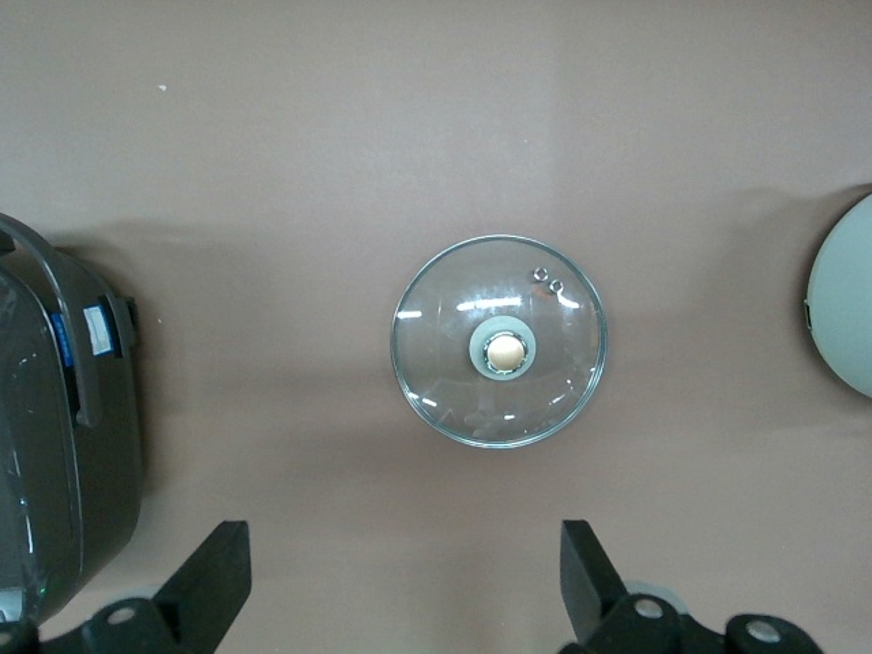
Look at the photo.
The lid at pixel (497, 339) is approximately 23.7cm in width.
